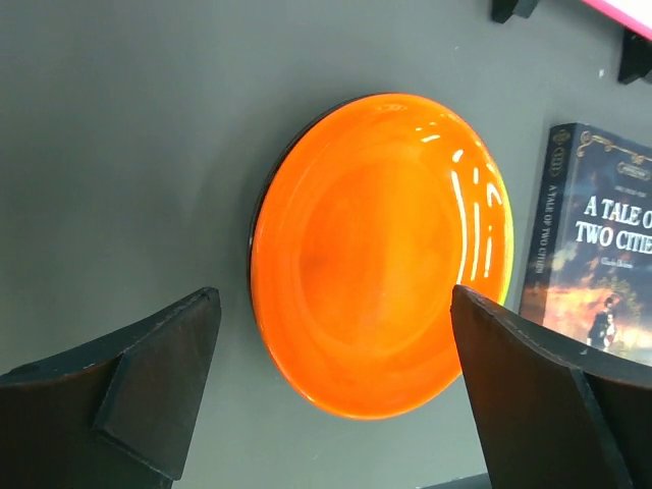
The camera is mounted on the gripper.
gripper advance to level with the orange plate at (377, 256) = 2.0 inches
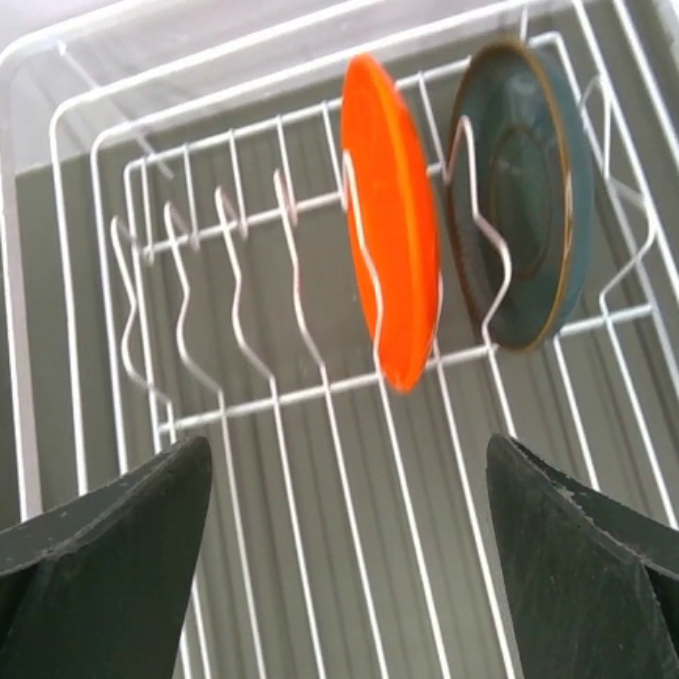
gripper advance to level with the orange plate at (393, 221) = 4.7 inches
